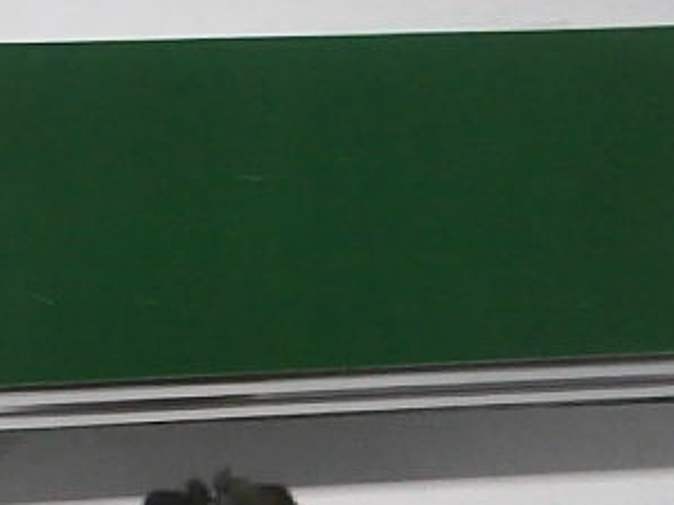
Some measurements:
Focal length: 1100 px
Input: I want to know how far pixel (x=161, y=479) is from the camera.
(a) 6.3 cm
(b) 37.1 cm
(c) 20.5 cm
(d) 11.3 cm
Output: (b) 37.1 cm
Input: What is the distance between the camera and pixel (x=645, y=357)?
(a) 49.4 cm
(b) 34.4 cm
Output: (b) 34.4 cm
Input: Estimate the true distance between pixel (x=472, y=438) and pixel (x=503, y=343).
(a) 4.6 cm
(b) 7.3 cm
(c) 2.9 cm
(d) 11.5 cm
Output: (b) 7.3 cm
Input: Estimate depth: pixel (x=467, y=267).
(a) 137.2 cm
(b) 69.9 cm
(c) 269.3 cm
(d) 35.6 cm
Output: (d) 35.6 cm
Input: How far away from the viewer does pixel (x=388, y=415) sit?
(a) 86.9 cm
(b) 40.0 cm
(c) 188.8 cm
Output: (b) 40.0 cm
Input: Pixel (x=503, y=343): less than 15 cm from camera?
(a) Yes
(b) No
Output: (b) No
